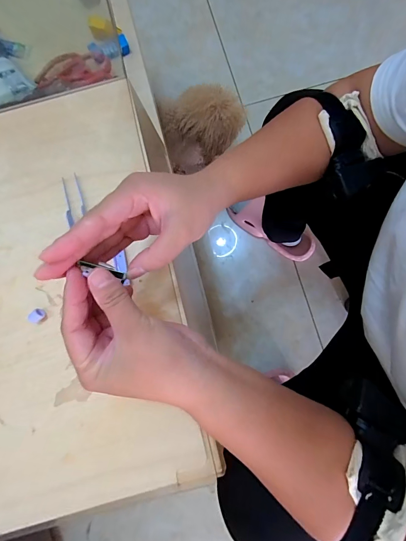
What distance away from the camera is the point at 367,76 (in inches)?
10.65

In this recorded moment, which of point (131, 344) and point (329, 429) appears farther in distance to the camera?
point (329, 429)

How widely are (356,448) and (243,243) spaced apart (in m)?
0.62

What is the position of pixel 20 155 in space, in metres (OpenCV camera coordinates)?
(-0.204, -0.133, 0.356)

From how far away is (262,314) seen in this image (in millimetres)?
820

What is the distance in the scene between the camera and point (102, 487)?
1.042 ft

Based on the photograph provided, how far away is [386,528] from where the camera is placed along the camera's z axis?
0.778 feet

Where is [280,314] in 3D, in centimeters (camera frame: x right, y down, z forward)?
(20.8, 11.1, 81.7)

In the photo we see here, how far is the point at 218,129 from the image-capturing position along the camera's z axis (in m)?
0.62

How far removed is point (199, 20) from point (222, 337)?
105.2cm

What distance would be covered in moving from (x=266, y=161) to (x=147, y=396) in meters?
0.22

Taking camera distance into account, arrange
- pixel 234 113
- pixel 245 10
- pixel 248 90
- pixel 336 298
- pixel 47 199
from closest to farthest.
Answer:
1. pixel 47 199
2. pixel 234 113
3. pixel 336 298
4. pixel 248 90
5. pixel 245 10

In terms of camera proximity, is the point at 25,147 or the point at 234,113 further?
the point at 234,113

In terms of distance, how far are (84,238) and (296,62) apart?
3.411 feet

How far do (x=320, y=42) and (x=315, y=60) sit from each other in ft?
0.21

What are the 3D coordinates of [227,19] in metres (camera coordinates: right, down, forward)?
(0.085, -0.876, 0.968)

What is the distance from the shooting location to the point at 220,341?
808mm

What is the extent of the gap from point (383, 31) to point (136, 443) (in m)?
1.27

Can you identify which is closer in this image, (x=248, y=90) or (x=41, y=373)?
(x=41, y=373)

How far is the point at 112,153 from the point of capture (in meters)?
0.34

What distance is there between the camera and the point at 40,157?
353mm

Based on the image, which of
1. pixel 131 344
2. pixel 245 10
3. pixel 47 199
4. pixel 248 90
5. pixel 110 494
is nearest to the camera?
pixel 131 344

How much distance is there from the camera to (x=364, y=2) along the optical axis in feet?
2.82
